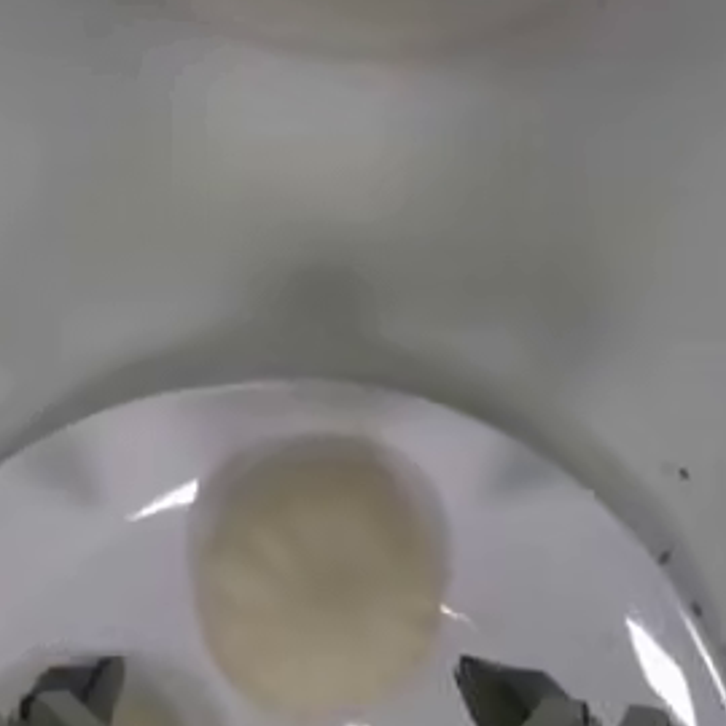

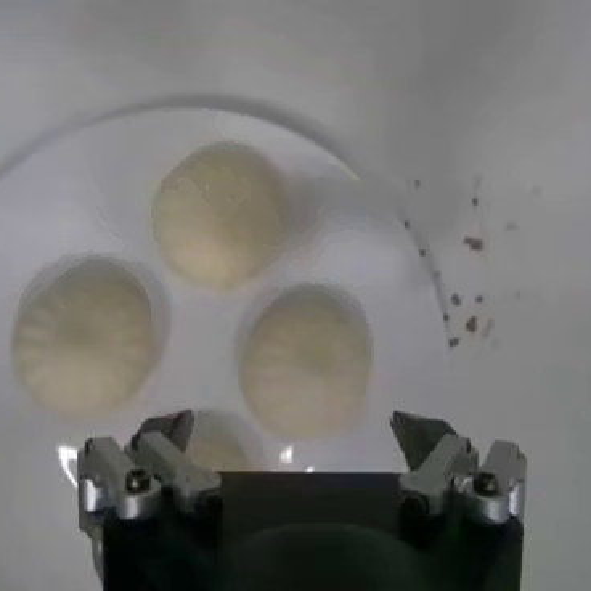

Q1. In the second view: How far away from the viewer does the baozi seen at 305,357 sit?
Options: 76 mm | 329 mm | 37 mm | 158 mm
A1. 329 mm

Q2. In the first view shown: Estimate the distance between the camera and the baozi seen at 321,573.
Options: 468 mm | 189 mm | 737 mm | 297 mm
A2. 297 mm

